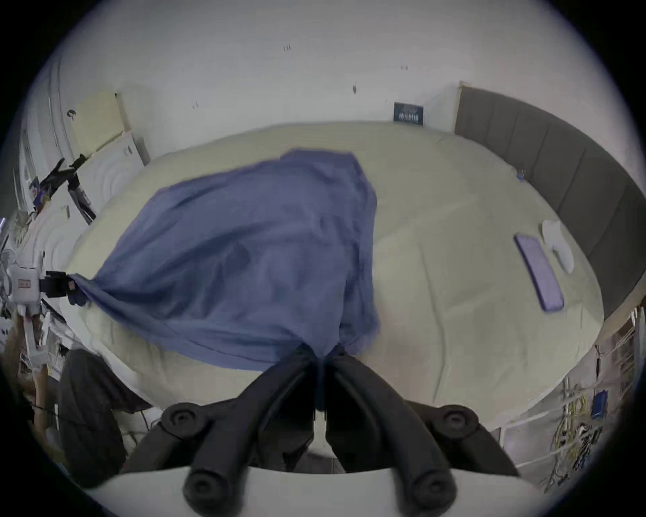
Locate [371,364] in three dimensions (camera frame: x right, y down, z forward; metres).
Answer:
(0.051, 0.111, 0.180)

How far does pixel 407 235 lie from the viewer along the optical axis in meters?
0.29

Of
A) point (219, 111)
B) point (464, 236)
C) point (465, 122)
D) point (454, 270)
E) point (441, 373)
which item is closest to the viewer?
point (441, 373)

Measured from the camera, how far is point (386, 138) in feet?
2.13

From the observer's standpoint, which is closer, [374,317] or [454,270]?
[374,317]

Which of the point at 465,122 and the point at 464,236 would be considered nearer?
the point at 464,236

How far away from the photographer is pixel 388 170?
445 millimetres

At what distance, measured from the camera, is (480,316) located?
0.19m

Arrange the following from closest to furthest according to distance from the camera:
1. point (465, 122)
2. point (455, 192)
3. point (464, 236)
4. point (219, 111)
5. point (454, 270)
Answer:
point (454, 270)
point (464, 236)
point (455, 192)
point (465, 122)
point (219, 111)

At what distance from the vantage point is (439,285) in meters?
0.23

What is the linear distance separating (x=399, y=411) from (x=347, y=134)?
0.88 metres

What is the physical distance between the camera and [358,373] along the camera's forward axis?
7.4 centimetres

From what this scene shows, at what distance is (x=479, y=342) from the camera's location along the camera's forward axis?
170mm

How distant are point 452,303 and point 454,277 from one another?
42 millimetres

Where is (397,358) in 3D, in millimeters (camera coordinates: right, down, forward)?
(81, 108, 180)

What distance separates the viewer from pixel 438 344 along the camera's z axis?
0.18 m

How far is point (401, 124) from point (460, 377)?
45.14 inches

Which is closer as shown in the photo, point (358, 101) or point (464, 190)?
point (464, 190)

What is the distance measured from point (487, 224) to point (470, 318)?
0.735 ft

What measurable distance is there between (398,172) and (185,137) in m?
1.39

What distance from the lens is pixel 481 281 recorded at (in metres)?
0.22

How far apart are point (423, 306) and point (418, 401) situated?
0.11m

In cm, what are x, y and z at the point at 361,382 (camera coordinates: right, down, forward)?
(1.6, 5.1, 6.7)
